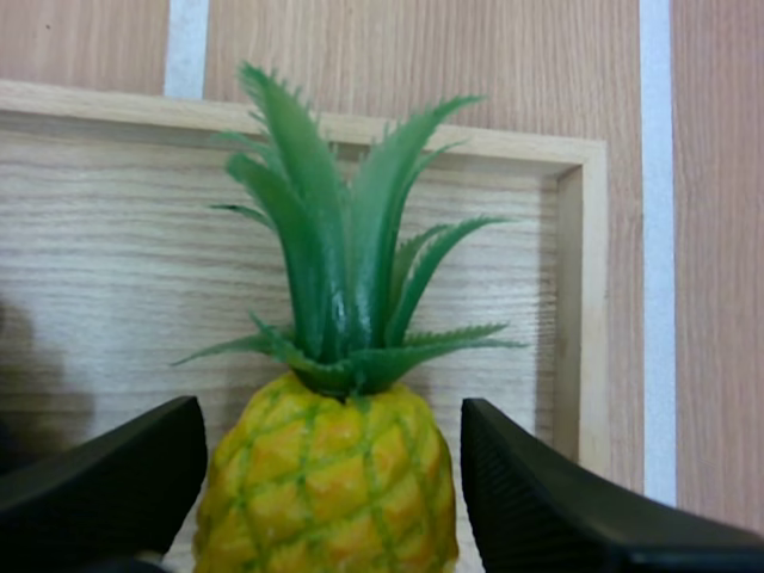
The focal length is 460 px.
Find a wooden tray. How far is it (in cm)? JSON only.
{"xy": [125, 277], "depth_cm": 13.4}
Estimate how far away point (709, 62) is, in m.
0.170
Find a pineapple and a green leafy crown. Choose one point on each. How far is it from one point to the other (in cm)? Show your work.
Pineapple: at (330, 478), depth ≈ 8.5 cm
Green leafy crown: at (356, 283), depth ≈ 9.7 cm
Gap in the image plane ≈ 3.6 cm
Depth gap = 9.7 − 8.5 = 1.2 cm
Straight-line distance = √(gap in the image plane² + depth gap²) = √(3.6² + 1.2²) = 3.8 cm
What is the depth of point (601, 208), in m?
0.136
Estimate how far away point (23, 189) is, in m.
0.132
